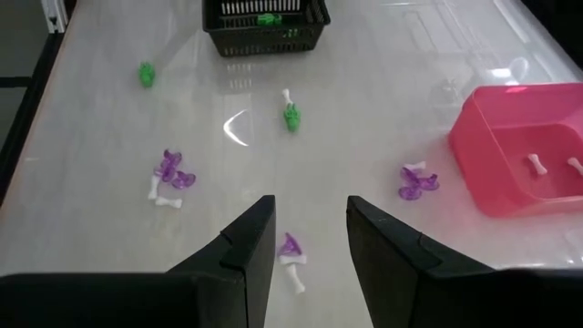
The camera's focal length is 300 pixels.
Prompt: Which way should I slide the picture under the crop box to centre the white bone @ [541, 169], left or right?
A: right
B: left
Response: B

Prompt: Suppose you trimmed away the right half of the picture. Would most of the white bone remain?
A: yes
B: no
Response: B

